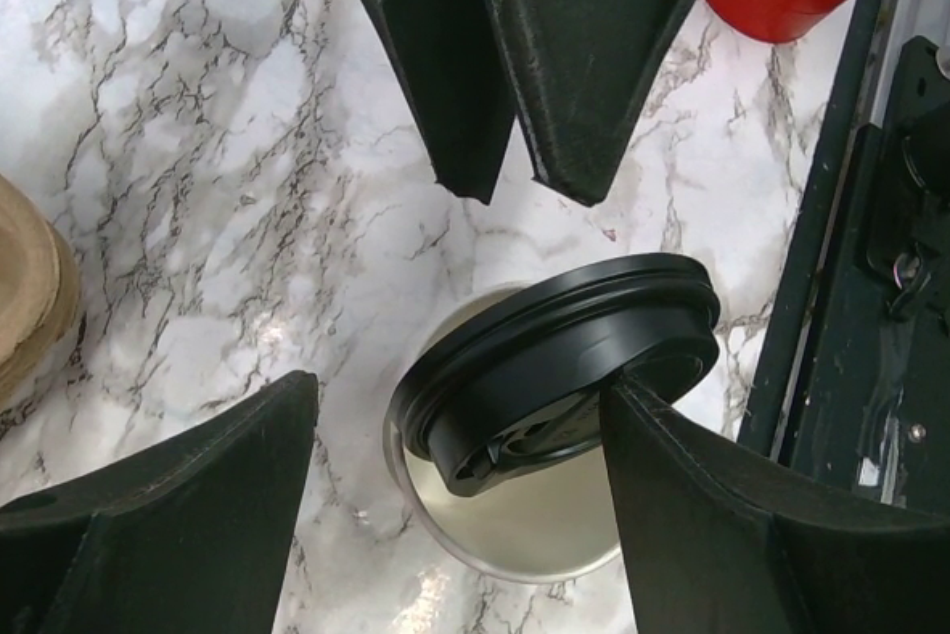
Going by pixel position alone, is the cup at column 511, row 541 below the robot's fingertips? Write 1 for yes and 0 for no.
1
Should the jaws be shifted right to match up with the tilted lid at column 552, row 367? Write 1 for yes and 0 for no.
1
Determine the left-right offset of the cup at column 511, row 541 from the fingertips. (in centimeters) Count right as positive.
1.5
